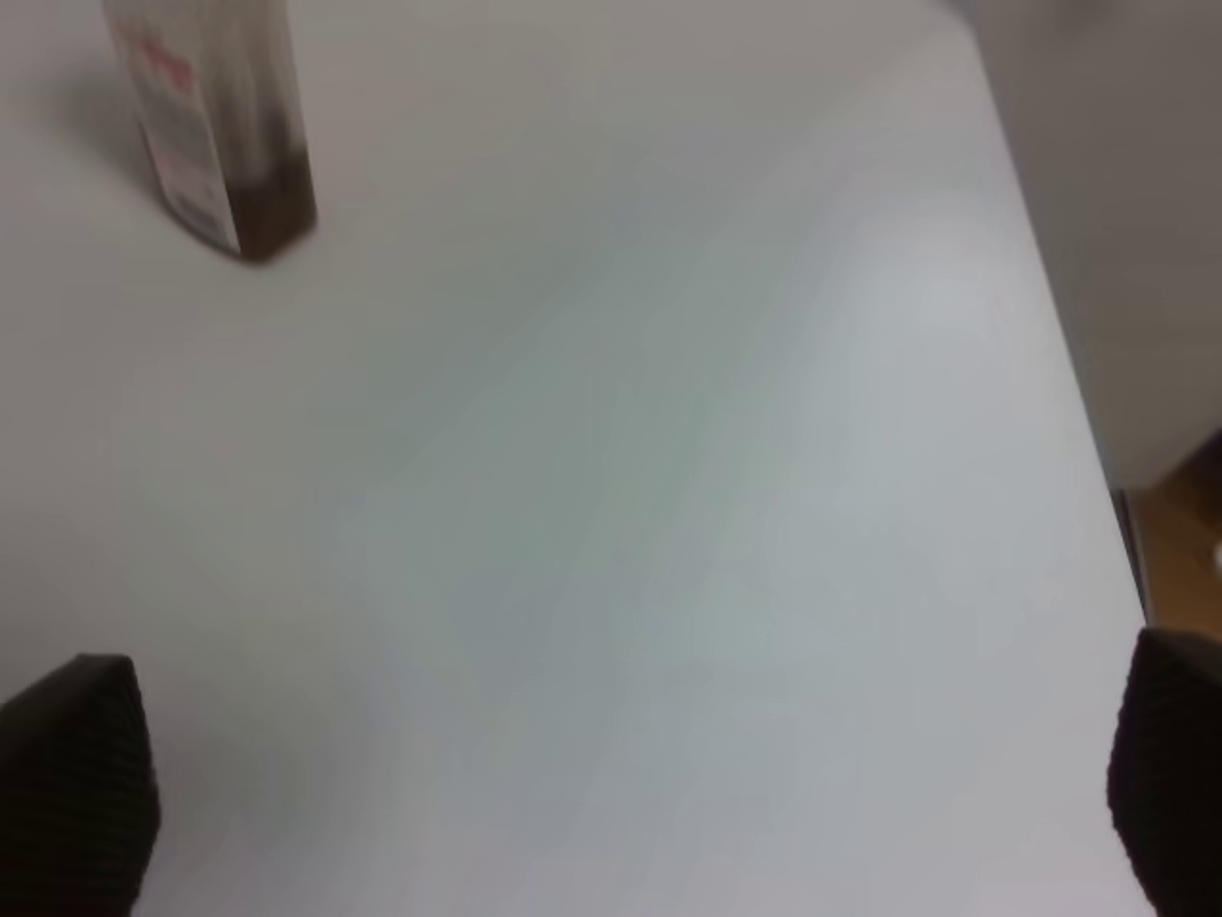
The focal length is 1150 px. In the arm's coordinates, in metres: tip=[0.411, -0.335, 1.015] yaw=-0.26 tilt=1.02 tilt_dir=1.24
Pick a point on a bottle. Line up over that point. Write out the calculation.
Bottle: pixel (212, 134)
Going straight down, the gripper lands: below the picture
Error right in the picture: about -0.125 m
Error up in the picture: about 0.291 m
Picture right, in the arm's axes = (cos(yaw), sin(yaw)) = (cos(-0.26), sin(-0.26)) = (0.966, -0.257)
Picture up, in the arm's axes = (-sin(yaw), cos(yaw)) = (0.257, 0.966)
Move = error right * picture right + error up * picture up = -0.125 * (0.966, -0.257) + 0.291 * (0.257, 0.966) = (-0.046, 0.313) m
Goal = tip + move = (0.411, -0.335) + (-0.046, 0.313) = (0.365, -0.022) m
Length of the move = sqrt((-0.046)^2 + 0.313^2) = 0.316 m
Already lined up (within 0.02 m)? 0.316 >= 0.02, so no
